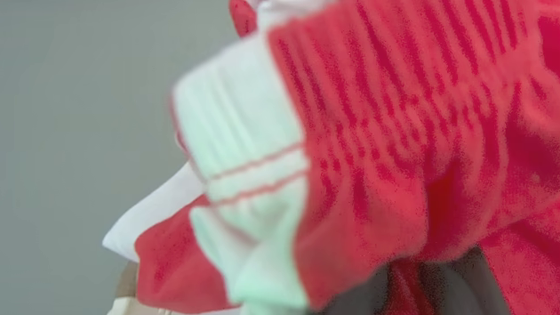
depth to the spot at (x=44, y=182) = 44.0 centimetres
Euclidean distance the spot at (x=42, y=44) to the spot at (x=111, y=52) = 6.4 centimetres
the spot at (x=105, y=152) camera range = 45.5 centimetres
camera-to-spot at (x=111, y=52) distance = 49.9 centimetres
which nearer the spot at (x=11, y=52) or the spot at (x=55, y=313) = The spot at (x=55, y=313)
the spot at (x=44, y=182) distance from the spot at (x=55, y=313) = 11.5 centimetres
Euclidean the spot at (x=105, y=152)–the spot at (x=96, y=13) = 16.6 centimetres
